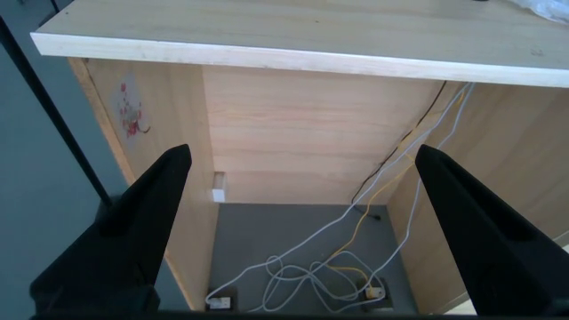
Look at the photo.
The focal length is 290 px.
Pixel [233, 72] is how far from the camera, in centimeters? Pixel [233, 72] sits about 85.1 cm away.
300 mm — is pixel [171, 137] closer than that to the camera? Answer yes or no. No.
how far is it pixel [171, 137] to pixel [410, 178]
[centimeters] roughly 96.0 cm
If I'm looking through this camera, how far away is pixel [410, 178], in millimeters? The camera is 1194 mm from pixel [410, 178].
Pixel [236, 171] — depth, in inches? 46.1 in.
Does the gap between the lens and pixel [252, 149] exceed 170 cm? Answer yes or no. No.
